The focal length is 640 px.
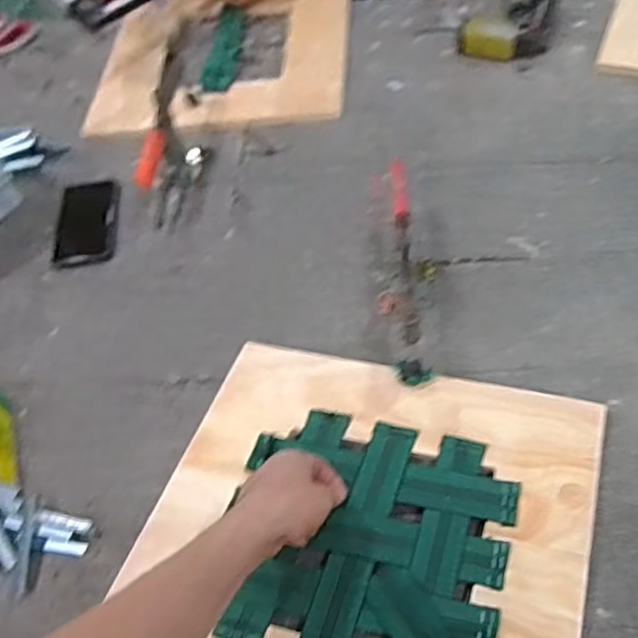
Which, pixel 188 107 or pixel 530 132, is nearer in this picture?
pixel 530 132

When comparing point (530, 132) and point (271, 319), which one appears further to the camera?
point (530, 132)

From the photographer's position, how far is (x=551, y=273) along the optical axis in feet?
2.552

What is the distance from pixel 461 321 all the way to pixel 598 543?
312 mm

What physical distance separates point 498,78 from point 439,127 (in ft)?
0.484

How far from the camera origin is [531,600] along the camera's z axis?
506 mm

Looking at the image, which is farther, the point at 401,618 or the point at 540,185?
the point at 540,185

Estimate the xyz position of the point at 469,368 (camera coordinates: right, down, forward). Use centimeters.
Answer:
(17.5, 5.8, 71.0)

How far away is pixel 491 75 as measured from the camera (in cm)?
106.6

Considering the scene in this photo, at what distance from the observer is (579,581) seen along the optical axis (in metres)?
0.507

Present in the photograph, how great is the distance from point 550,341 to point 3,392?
25.03 inches

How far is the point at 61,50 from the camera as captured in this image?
131.3 centimetres

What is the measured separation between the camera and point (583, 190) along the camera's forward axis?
85.3cm

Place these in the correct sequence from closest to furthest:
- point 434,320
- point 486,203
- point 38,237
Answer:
point 434,320
point 486,203
point 38,237

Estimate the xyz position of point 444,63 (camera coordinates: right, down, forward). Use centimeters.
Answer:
(21.9, -40.1, 111.4)

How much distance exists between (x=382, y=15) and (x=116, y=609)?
1120mm

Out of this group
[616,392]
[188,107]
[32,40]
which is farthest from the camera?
[32,40]

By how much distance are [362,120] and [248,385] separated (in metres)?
0.501

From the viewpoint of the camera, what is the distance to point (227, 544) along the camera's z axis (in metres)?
0.471

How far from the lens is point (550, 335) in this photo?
71.1cm

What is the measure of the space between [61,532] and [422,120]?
0.750 metres

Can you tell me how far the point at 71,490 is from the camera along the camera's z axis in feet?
2.340

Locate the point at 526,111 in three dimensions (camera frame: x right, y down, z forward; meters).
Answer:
(0.321, -0.301, 0.987)
